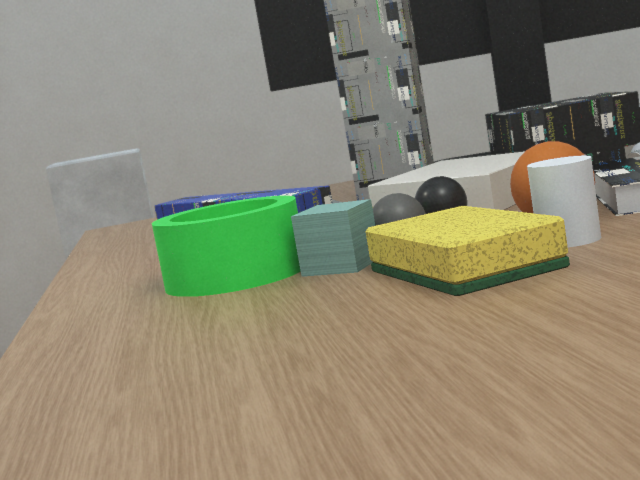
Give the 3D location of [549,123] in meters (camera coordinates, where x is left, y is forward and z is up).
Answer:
(-0.214, 0.864, 0.108)

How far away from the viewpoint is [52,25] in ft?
11.317

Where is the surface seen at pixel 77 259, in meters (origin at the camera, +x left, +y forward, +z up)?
(0.232, 0.887, -0.019)

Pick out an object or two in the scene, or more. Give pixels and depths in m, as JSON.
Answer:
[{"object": "cube", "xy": [333, 237], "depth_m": 0.597}]

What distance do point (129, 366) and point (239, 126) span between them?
3.395 meters

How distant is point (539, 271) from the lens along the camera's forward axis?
0.502 meters

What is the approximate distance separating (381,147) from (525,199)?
27.5cm

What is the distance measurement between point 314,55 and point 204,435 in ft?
2.495

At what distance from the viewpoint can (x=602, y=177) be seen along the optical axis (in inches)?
26.62

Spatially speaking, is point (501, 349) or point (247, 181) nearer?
point (501, 349)

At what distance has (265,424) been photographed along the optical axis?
0.345 metres

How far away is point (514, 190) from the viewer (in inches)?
24.98

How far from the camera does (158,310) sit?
0.585 m

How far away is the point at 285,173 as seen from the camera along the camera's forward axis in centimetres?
391.3

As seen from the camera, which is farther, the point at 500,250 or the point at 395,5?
the point at 395,5

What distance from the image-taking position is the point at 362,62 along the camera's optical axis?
2.855ft

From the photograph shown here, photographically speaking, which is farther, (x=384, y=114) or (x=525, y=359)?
(x=384, y=114)

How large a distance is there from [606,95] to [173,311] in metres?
0.513
